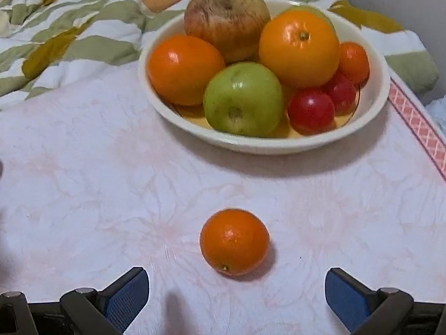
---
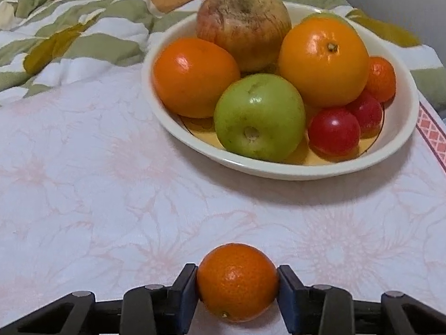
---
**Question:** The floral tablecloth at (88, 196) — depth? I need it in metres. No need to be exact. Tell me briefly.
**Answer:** Estimated at 0.20 meters.

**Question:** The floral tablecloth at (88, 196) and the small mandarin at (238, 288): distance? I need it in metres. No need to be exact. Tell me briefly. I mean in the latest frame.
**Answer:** About 0.13 meters.

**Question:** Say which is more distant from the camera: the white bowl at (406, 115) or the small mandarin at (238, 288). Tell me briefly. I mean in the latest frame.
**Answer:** The white bowl is further.

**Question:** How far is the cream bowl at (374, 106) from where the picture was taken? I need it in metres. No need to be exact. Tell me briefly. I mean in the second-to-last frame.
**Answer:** It's about 0.21 meters away.

